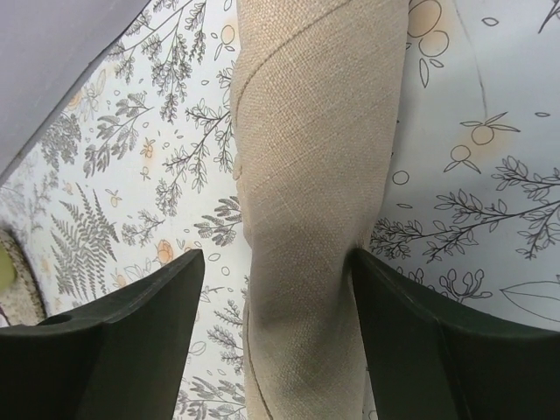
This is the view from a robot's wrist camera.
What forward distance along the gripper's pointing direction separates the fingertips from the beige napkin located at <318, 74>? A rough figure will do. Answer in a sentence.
The forward distance from the fingertips along the gripper's axis to the beige napkin located at <318, 74> is 1 inch.
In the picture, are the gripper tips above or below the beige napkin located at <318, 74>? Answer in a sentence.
In the picture, the gripper tips are below the beige napkin located at <318, 74>.
